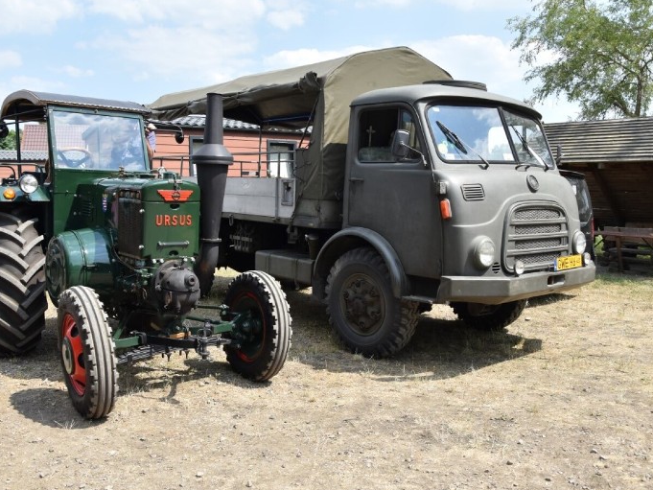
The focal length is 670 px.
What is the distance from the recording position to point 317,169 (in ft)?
23.1

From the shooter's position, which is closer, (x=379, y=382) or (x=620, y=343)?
(x=379, y=382)

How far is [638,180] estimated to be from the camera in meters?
14.0

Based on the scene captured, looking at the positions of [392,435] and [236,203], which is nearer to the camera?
[392,435]

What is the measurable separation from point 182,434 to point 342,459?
1094mm

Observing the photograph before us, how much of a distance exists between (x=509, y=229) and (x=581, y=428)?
1.92m

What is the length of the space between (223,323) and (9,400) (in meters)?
1.63

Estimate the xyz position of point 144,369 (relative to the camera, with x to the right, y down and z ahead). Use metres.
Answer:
(-1.55, 1.06, 5.76)

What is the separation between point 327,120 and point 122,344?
11.1 ft

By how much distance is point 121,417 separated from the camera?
4624 millimetres

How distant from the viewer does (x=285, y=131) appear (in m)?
9.97

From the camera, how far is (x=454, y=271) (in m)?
5.66

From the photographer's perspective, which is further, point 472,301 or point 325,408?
point 472,301

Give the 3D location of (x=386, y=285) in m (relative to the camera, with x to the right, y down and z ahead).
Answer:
(0.56, 0.37, 6.15)

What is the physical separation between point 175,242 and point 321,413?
65.5 inches

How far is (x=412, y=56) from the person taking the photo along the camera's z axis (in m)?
7.65

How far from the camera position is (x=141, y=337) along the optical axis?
490 centimetres

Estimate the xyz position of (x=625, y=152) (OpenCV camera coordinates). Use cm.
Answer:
(586, -180, 1294)

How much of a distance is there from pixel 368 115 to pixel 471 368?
263cm

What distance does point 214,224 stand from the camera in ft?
16.6

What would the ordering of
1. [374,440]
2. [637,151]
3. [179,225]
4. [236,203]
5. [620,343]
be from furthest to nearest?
[637,151], [236,203], [620,343], [179,225], [374,440]

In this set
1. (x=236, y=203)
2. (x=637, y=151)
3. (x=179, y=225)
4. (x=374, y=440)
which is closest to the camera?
(x=374, y=440)

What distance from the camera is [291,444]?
4220mm
